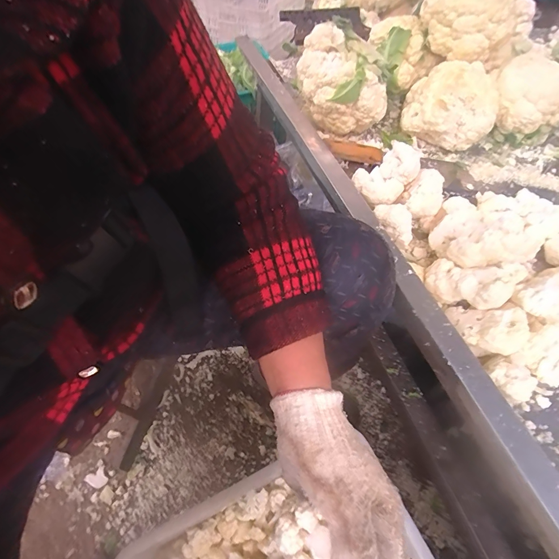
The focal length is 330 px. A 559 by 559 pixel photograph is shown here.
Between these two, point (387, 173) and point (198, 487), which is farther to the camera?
point (198, 487)

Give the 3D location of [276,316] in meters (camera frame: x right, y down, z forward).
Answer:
(-0.003, 0.033, 0.299)

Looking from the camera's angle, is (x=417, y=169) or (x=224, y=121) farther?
(x=417, y=169)

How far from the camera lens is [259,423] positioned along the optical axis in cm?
72.7

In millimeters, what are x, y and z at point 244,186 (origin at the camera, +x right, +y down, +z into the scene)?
(-33, -86, 307)

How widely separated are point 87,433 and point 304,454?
1.312 feet

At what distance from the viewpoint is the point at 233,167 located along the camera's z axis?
0.960 ft

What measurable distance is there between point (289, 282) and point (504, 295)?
0.272 m

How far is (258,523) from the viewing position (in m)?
0.456

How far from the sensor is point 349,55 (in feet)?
1.948

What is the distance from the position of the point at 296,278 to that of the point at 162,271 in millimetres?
126

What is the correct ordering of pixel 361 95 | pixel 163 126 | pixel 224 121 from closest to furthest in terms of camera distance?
1. pixel 163 126
2. pixel 224 121
3. pixel 361 95

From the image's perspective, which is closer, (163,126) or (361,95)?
(163,126)

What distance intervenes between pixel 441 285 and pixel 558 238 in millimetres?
231

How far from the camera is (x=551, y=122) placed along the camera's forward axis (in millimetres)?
645

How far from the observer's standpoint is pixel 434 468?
49.4 centimetres

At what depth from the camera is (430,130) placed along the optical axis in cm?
61.7

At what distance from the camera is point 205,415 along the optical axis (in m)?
0.735

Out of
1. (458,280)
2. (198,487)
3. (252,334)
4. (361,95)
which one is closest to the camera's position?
(252,334)

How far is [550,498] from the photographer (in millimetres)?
288

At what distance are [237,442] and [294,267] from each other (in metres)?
0.539

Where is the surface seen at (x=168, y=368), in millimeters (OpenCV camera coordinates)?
(-261, 208, 784)

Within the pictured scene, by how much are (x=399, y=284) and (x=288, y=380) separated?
203 millimetres
